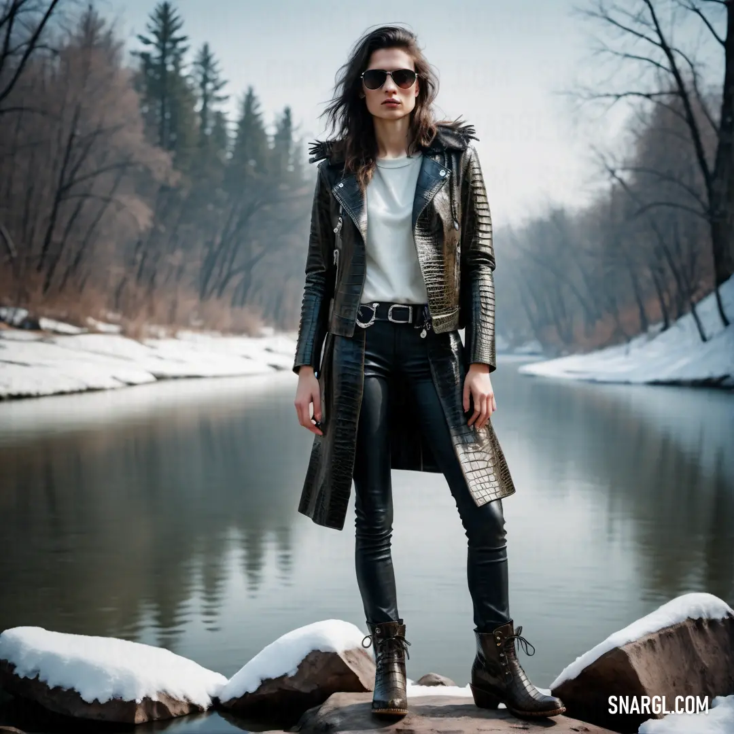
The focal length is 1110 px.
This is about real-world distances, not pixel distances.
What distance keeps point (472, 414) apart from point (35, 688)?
4.99 ft

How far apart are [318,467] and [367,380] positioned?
1.08 feet

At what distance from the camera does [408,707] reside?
9.64ft

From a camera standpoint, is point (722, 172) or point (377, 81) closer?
point (377, 81)

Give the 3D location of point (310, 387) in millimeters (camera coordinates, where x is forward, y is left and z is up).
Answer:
(3023, 153, -55)

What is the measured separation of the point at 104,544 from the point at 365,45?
3.32m

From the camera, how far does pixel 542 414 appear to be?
13.3 m

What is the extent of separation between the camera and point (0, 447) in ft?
30.1

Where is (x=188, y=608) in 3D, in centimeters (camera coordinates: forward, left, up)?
(429, 69, -93)

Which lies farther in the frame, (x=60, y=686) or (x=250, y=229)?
(x=250, y=229)

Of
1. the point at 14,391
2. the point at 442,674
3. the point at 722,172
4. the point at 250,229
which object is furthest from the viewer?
the point at 250,229

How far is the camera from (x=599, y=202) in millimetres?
43531

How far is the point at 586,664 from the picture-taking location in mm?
3010

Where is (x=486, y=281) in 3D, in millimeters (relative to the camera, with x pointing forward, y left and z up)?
(3016, -326, 232)

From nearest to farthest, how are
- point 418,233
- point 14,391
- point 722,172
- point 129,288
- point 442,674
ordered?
1. point 418,233
2. point 442,674
3. point 14,391
4. point 722,172
5. point 129,288

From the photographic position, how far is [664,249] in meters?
28.3

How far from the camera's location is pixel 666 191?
98.3 ft

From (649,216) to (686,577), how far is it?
26655 millimetres

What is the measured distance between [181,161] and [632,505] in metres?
34.8

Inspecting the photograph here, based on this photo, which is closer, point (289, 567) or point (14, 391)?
point (289, 567)

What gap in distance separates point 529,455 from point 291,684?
6168 millimetres

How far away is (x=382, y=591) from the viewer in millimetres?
2896

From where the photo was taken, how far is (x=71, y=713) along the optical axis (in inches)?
124
